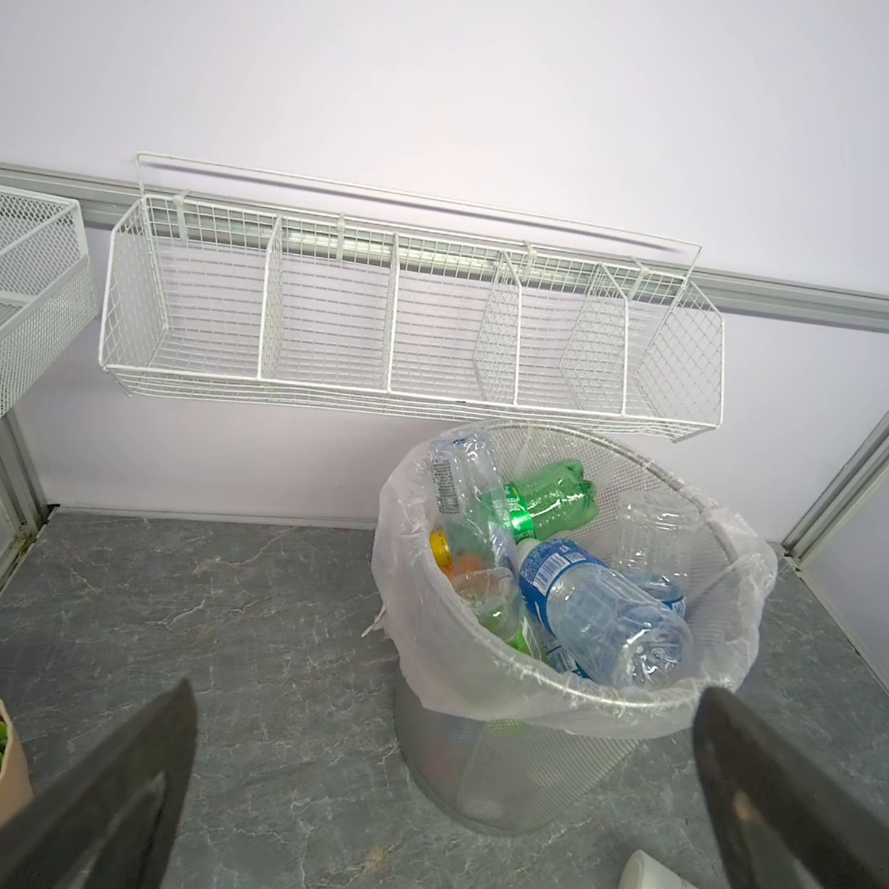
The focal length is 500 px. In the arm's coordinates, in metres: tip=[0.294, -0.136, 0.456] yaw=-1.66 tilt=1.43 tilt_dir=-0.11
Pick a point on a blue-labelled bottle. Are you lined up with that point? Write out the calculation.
Blue-labelled bottle: at (553, 572)
Where the gripper would land, going straight down: below the picture
Error right in the picture ≈ 0.127 m
Error up in the picture ≈ 0.200 m
Picture right, in the arm's axes = (cos(yaw), sin(yaw)) = (cos(-1.66), sin(-1.66)) = (-0.089, -0.996)
Picture up, in the arm's axes = (-sin(yaw), cos(yaw)) = (0.996, -0.089)
Move = error right * picture right + error up * picture up = 0.127 * (-0.089, -0.996) + 0.200 * (0.996, -0.089) = (0.188, -0.144) m
Goal = tip + move = (0.294, -0.136) + (0.188, -0.144) = (0.482, -0.280) m
Length of the move = sqrt(0.188^2 + (-0.144)^2) = 0.237 m
Lined up (within 0.02 m)? 0.237 >= 0.02, so no
